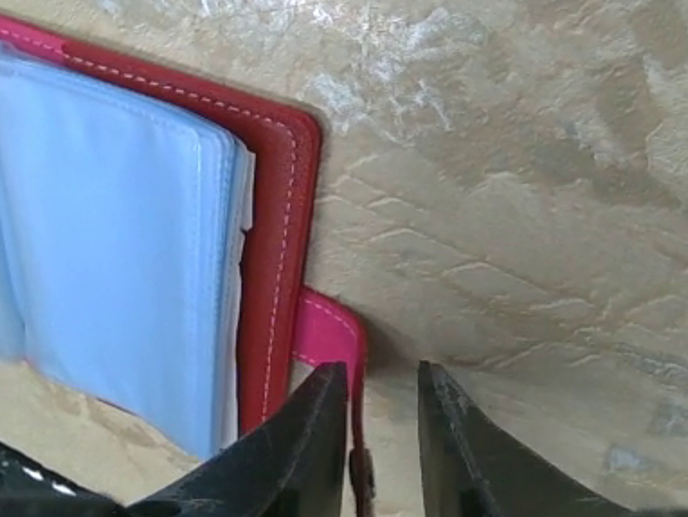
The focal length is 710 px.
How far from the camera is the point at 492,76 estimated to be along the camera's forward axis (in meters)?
0.121

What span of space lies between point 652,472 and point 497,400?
0.036m

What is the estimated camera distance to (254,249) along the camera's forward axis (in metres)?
0.153

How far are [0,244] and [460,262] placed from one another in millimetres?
120

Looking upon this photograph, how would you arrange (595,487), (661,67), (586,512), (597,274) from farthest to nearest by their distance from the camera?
(595,487) → (597,274) → (661,67) → (586,512)

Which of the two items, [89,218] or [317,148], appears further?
[89,218]

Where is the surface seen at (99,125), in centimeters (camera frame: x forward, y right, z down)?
(14.9, -5.0, -2.7)

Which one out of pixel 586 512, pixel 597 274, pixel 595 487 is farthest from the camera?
pixel 595 487

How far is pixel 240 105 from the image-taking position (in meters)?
0.141

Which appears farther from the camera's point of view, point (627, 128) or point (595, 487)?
point (595, 487)

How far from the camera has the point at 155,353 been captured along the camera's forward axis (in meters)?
0.177

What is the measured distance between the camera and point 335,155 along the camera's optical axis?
0.141m

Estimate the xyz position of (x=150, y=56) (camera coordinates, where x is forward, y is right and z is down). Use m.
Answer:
(0.148, -0.039, -0.041)

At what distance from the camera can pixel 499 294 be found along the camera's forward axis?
0.463 ft

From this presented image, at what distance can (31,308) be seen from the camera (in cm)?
19.3

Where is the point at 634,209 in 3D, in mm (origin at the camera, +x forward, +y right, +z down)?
(121, 51, -8)

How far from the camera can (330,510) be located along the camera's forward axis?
138mm

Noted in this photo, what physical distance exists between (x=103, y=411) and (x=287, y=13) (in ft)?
0.468

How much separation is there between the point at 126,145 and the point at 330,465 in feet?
0.250

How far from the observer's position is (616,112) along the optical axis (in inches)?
4.53

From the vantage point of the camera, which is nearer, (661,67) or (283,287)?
(661,67)
